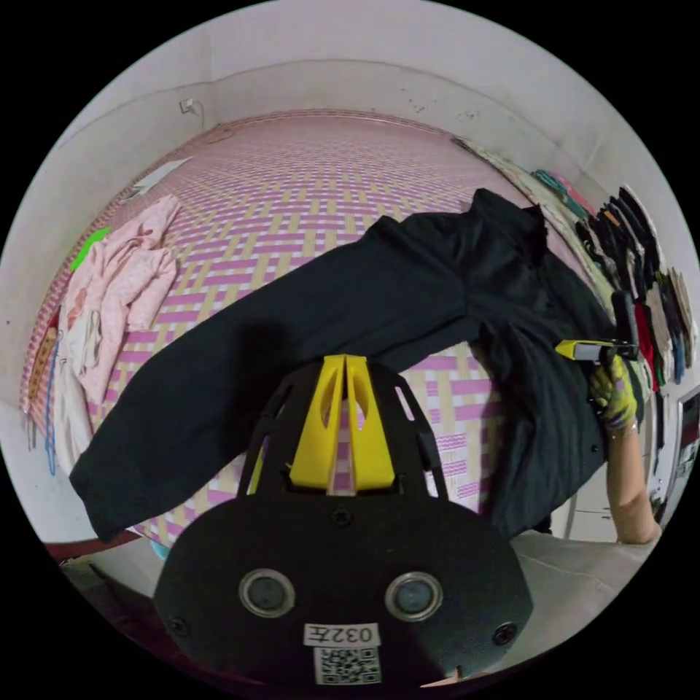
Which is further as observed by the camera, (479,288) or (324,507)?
(479,288)

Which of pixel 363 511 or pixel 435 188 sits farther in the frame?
pixel 435 188

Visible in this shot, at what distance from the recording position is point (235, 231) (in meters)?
0.226

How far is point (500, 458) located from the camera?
151 mm

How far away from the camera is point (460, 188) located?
0.375 metres

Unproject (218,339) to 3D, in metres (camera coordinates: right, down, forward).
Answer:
(-0.115, -0.016, 0.155)

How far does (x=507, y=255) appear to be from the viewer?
0.740 feet

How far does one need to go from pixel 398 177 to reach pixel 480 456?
520 mm

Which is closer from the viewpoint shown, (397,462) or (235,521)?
(235,521)

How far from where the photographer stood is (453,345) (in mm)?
191

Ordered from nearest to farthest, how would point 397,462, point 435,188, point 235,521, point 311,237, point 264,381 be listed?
1. point 235,521
2. point 397,462
3. point 264,381
4. point 311,237
5. point 435,188

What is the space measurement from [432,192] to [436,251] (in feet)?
0.849

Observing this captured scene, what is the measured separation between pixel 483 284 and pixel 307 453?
0.249 meters

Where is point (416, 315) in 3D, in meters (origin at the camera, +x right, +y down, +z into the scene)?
(0.059, -0.039, 0.180)

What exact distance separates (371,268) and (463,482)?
0.222 metres

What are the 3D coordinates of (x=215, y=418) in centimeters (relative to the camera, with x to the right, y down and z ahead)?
(-10.8, 4.8, 13.7)

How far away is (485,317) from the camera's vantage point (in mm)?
191

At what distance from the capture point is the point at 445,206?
1.021ft

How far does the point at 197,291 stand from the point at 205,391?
124 mm

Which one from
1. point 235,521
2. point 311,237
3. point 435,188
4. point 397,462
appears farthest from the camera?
point 435,188

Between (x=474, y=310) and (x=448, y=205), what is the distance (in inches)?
11.39

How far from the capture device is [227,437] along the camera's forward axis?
0.136 m

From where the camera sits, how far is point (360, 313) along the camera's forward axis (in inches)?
6.90
